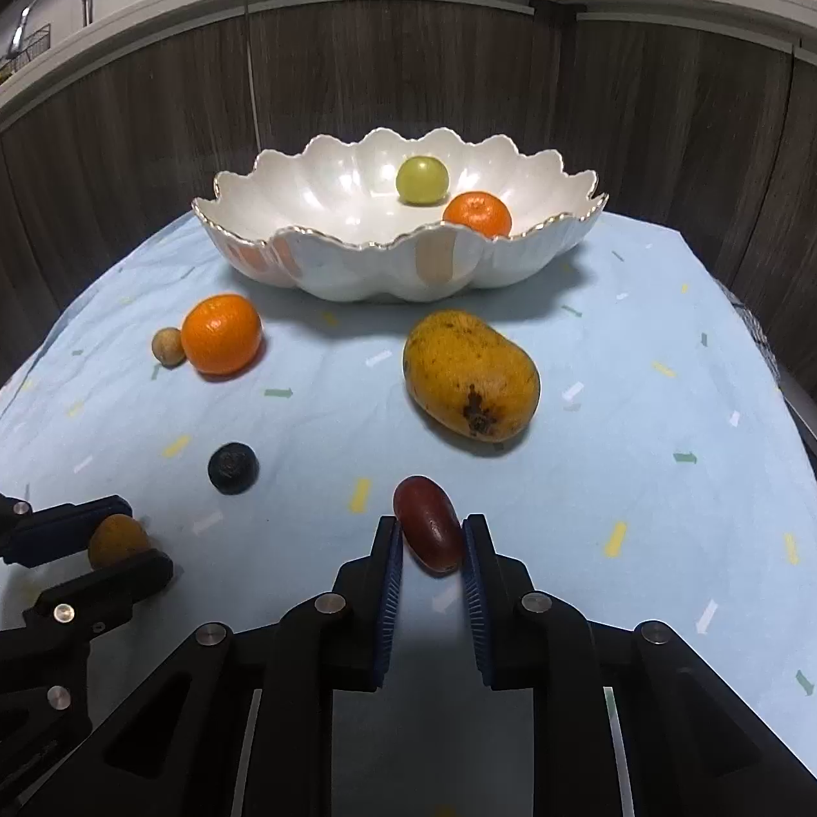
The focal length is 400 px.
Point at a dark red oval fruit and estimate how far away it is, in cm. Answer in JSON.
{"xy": [429, 524], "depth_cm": 11.6}
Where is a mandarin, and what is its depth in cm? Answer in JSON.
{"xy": [478, 214], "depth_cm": 22.8}
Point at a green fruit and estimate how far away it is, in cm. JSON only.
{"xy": [421, 180], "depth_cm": 29.3}
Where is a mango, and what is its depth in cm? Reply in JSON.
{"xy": [470, 373], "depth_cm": 14.0}
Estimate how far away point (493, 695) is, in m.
0.097
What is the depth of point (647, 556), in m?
0.124
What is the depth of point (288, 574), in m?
0.123
